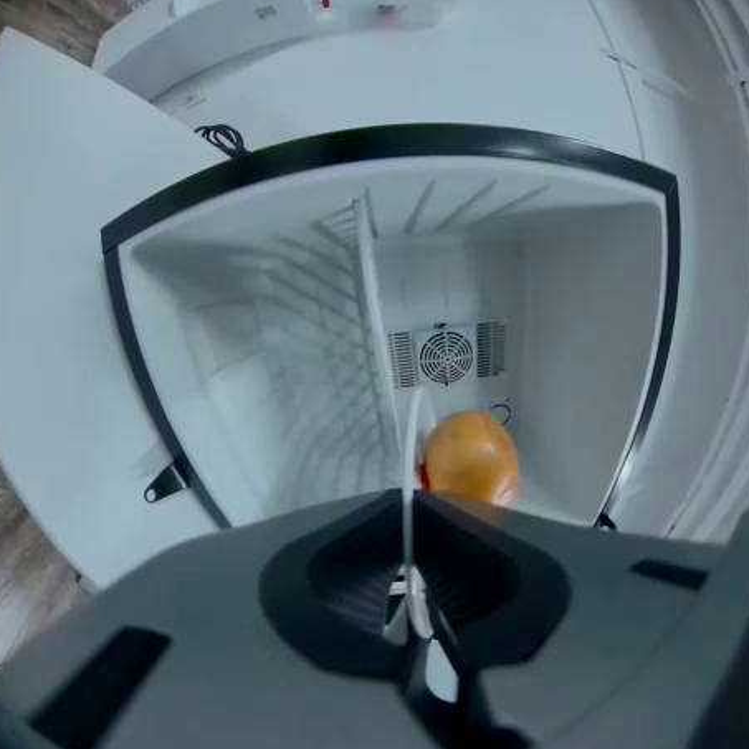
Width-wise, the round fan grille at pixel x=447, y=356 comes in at 7.8 cm.
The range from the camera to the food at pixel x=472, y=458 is 14.3 cm.
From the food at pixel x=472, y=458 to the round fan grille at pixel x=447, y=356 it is 23.2 cm.
